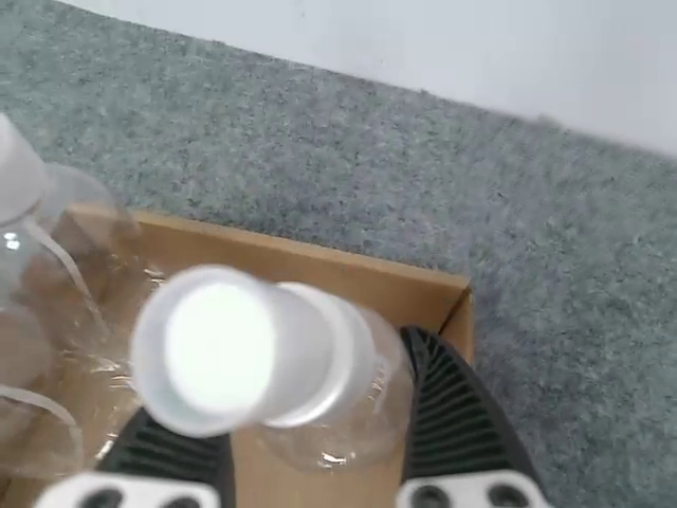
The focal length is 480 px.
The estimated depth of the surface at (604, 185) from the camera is 316 millimeters.
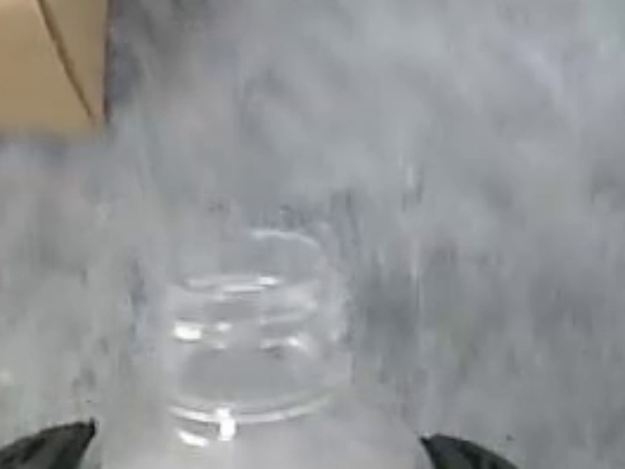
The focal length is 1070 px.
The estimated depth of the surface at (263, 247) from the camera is 198 millimeters.
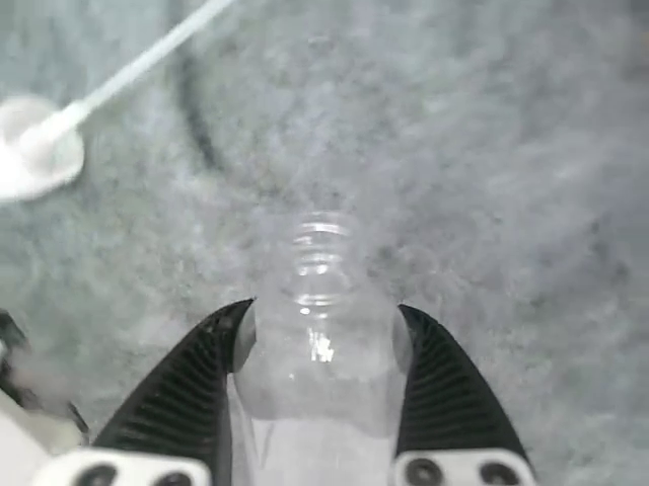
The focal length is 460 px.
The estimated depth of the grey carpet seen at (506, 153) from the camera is 121 millimeters.
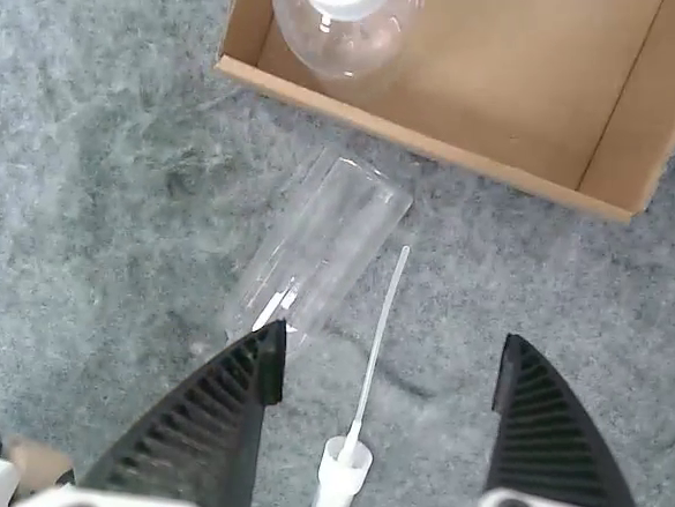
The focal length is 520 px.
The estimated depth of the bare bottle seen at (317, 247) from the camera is 244 millimeters.
